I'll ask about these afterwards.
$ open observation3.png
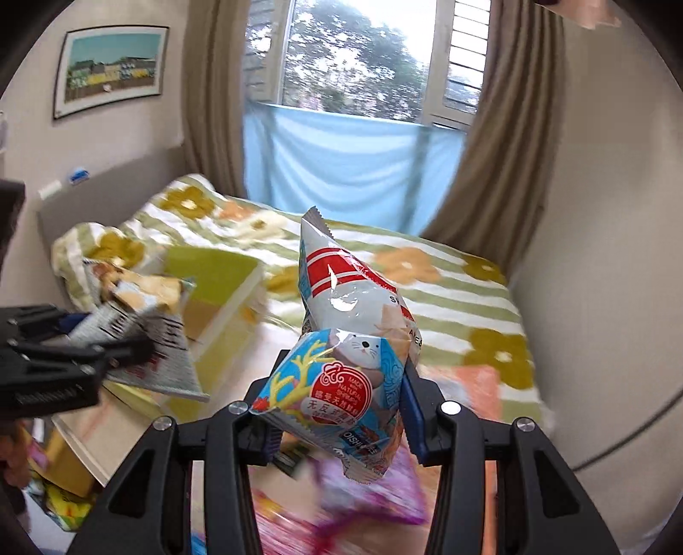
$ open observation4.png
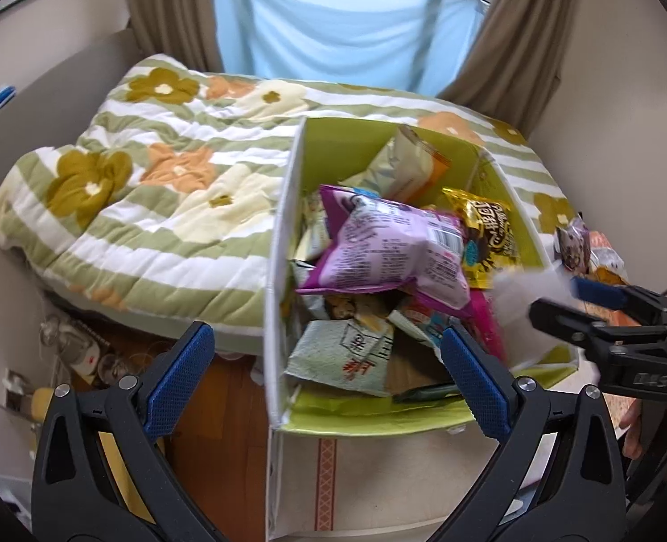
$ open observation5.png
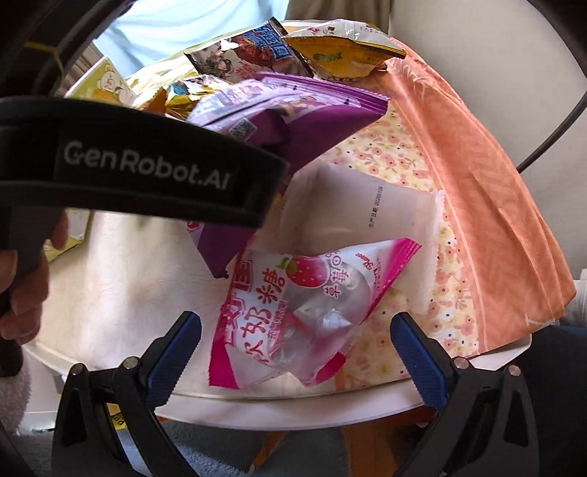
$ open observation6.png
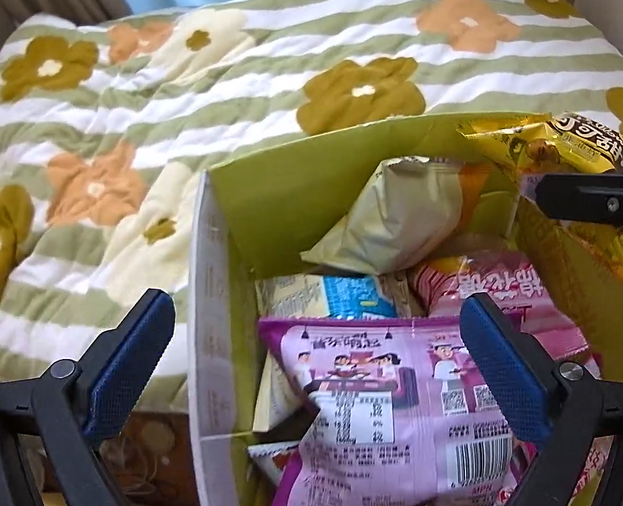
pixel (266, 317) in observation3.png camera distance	47.0 cm
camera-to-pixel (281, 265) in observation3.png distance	99.7 cm
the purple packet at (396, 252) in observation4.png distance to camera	17.5 cm
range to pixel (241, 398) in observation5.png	12.4 cm
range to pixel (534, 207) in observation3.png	100.0 cm
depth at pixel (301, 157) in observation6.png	22.2 cm
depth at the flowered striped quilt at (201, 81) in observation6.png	72.1 cm
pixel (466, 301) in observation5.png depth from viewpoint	12.1 cm
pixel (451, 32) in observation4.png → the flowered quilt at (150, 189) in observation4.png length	153.0 cm
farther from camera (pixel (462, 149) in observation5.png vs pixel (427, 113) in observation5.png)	pixel (427, 113) in observation5.png
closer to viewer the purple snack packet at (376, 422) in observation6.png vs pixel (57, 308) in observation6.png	the purple snack packet at (376, 422) in observation6.png
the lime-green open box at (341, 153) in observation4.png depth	31.3 cm
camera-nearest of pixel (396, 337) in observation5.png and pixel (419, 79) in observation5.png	pixel (396, 337) in observation5.png
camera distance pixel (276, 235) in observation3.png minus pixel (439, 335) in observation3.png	39.6 cm
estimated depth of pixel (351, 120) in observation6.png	61.9 cm
